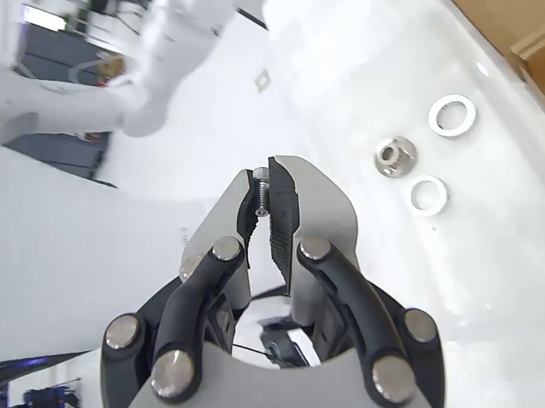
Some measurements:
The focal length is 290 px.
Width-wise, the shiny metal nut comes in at 54 mm.
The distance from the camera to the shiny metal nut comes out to 371 mm.
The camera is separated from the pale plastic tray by 269 mm.
